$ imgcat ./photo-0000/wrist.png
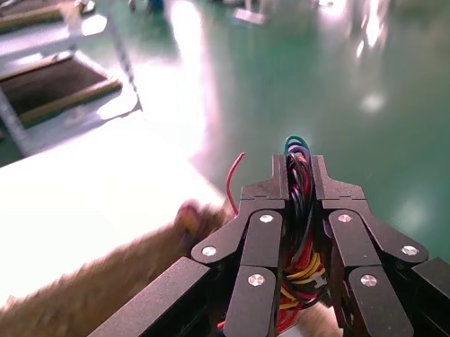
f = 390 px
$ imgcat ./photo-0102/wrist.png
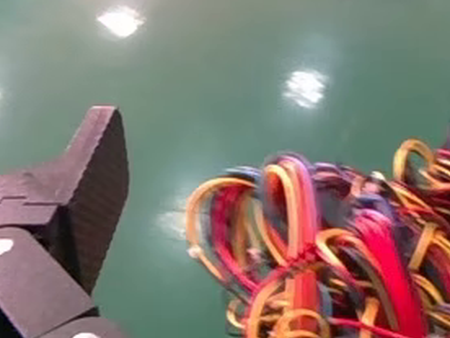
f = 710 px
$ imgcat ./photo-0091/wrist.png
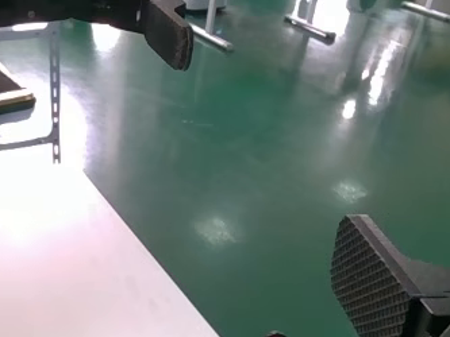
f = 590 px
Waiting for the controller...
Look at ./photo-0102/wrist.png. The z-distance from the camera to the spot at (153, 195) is 193 cm.
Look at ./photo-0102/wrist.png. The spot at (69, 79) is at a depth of 225 cm.
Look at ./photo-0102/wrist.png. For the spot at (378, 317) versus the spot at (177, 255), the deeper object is the spot at (177, 255).
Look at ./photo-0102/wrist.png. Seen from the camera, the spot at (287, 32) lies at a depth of 263 cm.
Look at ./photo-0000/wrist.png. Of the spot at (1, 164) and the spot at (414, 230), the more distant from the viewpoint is the spot at (1, 164).
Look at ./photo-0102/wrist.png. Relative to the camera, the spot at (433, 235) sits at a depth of 36 cm.
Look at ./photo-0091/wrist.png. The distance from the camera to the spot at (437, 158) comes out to 290 cm.
